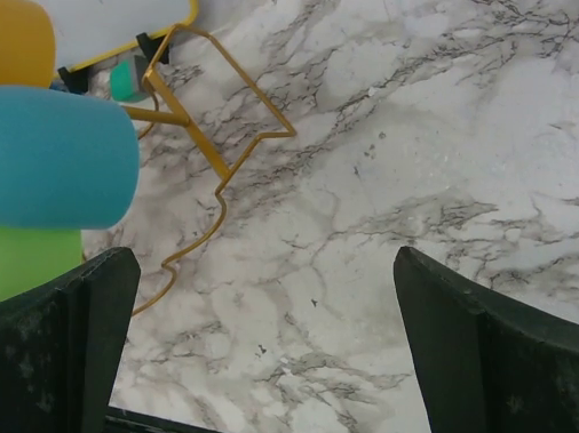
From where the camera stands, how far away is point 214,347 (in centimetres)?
47.2

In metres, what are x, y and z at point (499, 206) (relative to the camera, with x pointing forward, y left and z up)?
(0.317, -0.148, 0.007)

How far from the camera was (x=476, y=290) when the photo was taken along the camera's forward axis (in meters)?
0.103

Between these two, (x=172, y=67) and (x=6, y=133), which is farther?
(x=172, y=67)

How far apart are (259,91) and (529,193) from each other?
0.795 feet

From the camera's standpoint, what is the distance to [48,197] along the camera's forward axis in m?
0.221

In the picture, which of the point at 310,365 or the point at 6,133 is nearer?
the point at 6,133

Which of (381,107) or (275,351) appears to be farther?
(275,351)

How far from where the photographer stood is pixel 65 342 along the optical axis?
0.335ft

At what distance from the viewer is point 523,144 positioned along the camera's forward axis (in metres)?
0.305

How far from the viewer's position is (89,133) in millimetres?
233

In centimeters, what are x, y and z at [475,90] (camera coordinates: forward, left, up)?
(31.9, -13.3, 9.0)

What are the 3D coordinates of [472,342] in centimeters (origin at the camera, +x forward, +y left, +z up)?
(8.9, -3.6, -2.5)

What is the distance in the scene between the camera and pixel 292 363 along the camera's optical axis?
0.420 meters

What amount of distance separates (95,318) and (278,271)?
0.308 metres

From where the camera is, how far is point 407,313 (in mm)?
136

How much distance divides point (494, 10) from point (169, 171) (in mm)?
344

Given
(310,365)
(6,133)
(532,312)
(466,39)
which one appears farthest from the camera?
(310,365)

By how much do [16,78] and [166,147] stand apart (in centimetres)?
22.1

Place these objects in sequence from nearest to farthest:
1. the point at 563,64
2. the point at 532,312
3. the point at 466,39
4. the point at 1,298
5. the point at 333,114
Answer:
the point at 532,312
the point at 1,298
the point at 563,64
the point at 466,39
the point at 333,114

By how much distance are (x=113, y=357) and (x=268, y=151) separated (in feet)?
1.011

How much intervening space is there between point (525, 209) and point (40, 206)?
0.299 metres

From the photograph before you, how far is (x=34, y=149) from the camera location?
0.211 meters
